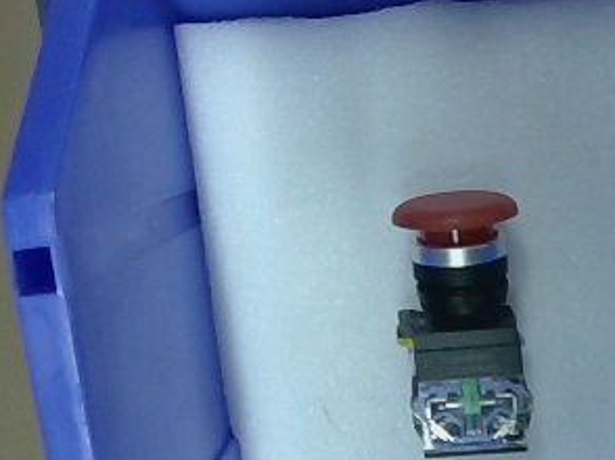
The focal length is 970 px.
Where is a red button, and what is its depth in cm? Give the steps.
Pixel: (459, 216)
Opposite edges: (392, 218), (509, 218)
Span in the image = 509 − 392 = 117 px
Real span ≈ 3.5 cm
Distance = focal length × real span / span in the image = 970 × 3.5 / 117 = 29.0 cm
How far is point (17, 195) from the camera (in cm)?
20.7
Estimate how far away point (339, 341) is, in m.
0.322
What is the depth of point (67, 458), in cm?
21.6
